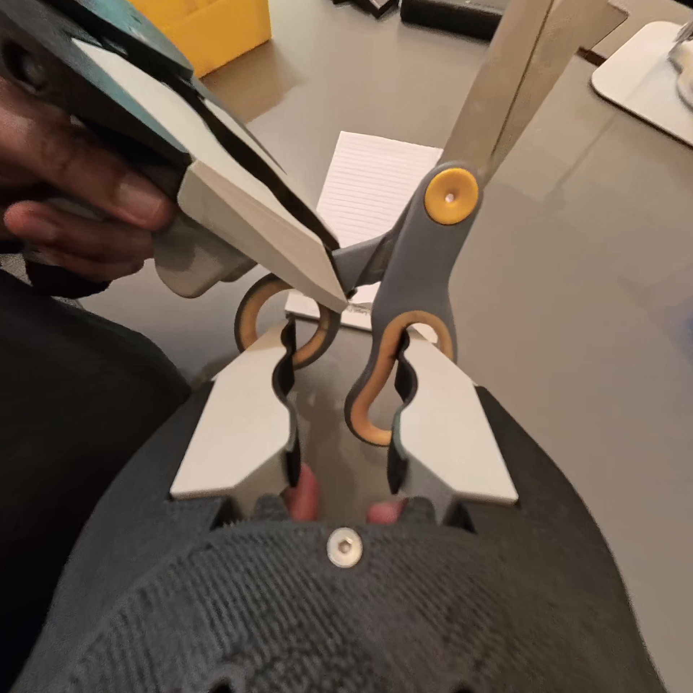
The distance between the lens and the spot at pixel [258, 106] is 31.5 centimeters.
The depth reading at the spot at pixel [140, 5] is 25.2 centimeters.
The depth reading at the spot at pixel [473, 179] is 9.2 centimeters.
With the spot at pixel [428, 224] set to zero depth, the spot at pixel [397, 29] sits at 25.5 centimeters.
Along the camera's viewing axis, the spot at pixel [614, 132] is 30.6 centimeters out.
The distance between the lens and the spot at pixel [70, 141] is 9.0 centimeters.
